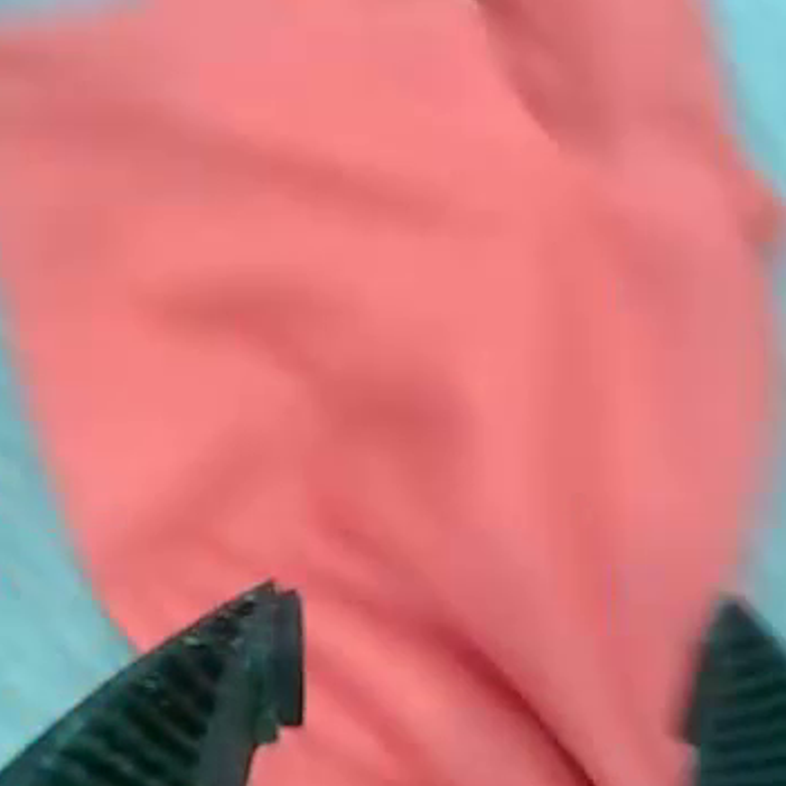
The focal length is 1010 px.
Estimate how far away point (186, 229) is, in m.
0.217
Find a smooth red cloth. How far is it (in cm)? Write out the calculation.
Location: (404, 404)
Endpoints: (59, 492), (755, 492)
Size in pixels = 755 - 59 = 696 px
Real size: about 16.3 cm
Depth = focal length * real size / size in pixels = 1010 * 16.3 / 696 = 23.7 cm
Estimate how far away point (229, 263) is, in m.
0.219
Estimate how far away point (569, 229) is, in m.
0.224
